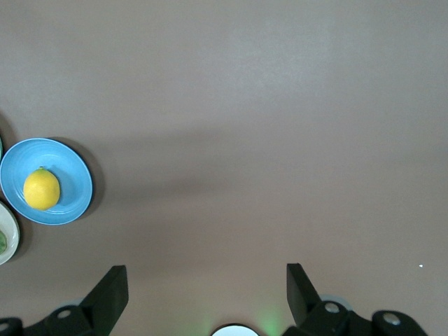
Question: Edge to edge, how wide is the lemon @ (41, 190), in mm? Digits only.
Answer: 77

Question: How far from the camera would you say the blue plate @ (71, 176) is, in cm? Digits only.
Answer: 59.2

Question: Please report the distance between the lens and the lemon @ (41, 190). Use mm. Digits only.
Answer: 550

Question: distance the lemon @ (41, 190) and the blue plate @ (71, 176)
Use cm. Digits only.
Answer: 6.2

